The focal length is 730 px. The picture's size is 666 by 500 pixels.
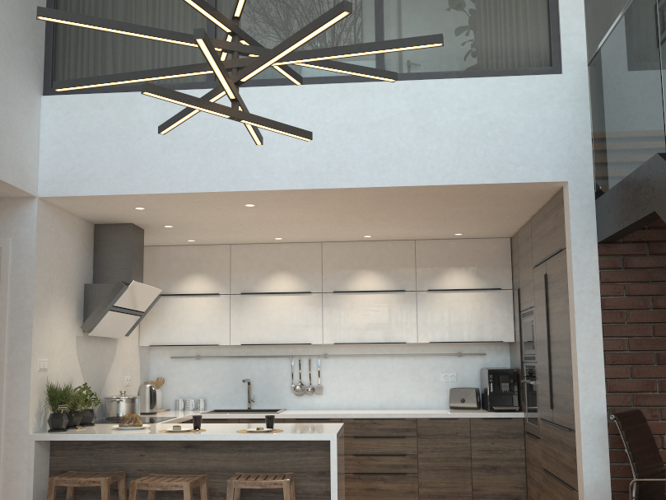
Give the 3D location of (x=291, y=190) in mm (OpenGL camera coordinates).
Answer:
(-274, 385, -4766)

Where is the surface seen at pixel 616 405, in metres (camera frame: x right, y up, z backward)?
(1.70, -0.94, -4.39)

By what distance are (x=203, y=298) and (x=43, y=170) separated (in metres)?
2.27

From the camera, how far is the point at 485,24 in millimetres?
4859

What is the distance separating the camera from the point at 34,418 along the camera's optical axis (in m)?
4.69

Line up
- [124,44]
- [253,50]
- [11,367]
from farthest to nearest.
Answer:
[124,44] > [11,367] > [253,50]

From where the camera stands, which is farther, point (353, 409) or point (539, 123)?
point (353, 409)

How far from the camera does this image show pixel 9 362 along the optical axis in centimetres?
469

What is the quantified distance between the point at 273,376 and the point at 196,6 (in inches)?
209

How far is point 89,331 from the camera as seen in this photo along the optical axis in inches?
213

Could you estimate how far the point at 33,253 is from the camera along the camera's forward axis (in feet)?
15.7

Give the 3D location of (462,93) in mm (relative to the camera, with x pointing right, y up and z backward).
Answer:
(831, 1005, -4750)

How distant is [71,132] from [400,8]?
2.35 metres

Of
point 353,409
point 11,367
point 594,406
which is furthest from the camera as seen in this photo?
point 353,409

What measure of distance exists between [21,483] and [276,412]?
7.68 ft

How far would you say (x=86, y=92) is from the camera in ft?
16.3

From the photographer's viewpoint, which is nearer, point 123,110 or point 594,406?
point 594,406

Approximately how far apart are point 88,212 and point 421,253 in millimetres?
2959

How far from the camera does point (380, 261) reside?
22.0 feet

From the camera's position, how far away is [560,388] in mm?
4884

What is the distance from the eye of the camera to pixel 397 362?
6.88 metres

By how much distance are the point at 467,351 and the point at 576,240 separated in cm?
252
